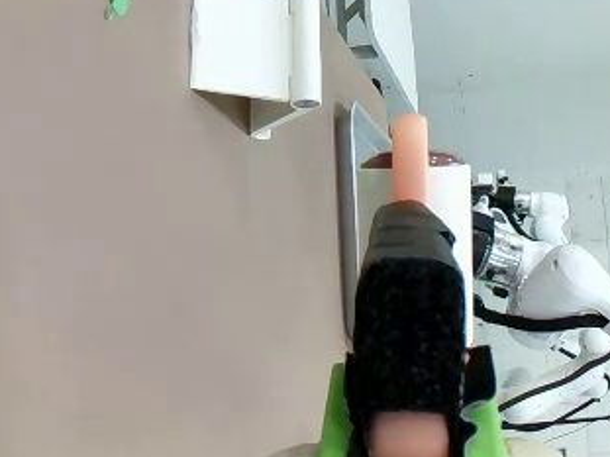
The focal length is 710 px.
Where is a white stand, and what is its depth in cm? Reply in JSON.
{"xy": [252, 34], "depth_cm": 58.5}
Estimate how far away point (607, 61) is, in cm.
402.1
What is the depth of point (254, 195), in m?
0.67
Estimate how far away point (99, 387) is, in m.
0.39
